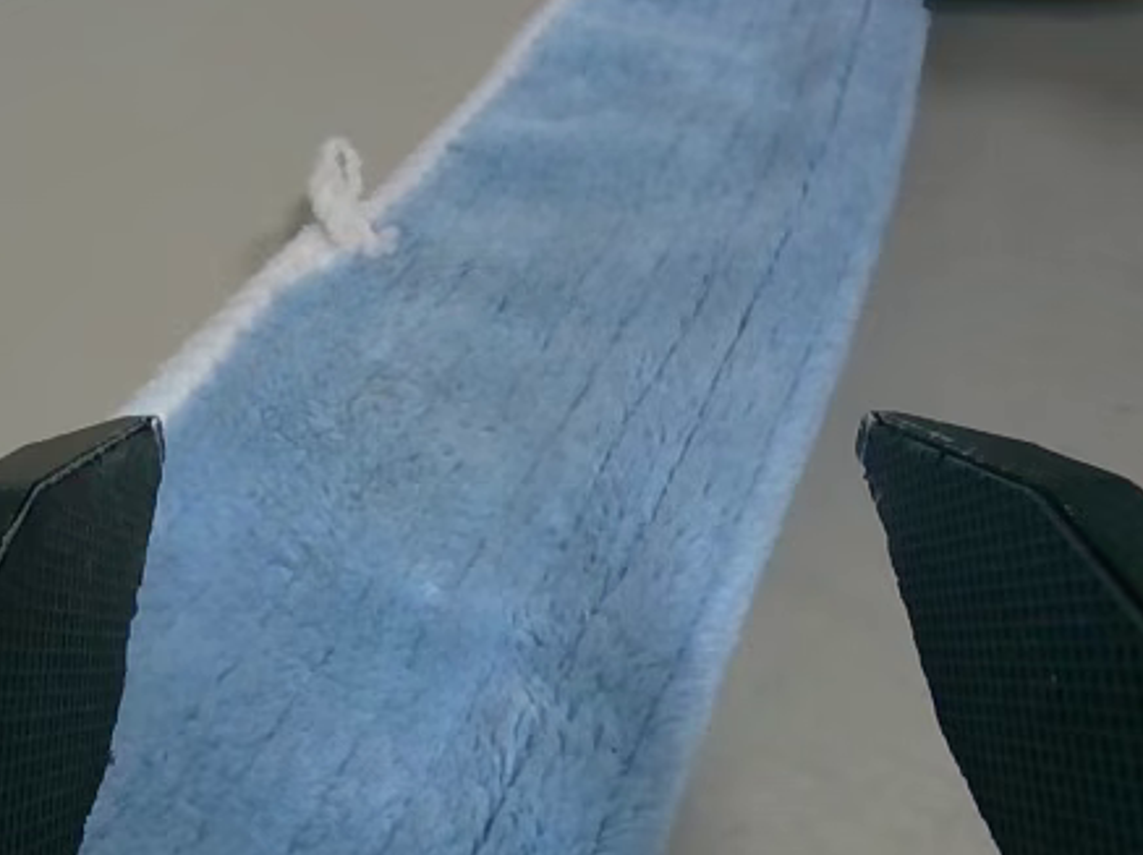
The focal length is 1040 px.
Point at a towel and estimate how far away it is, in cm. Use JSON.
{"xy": [490, 437], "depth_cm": 17.2}
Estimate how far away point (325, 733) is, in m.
0.135
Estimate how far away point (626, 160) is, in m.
0.227
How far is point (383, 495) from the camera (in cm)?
16.4
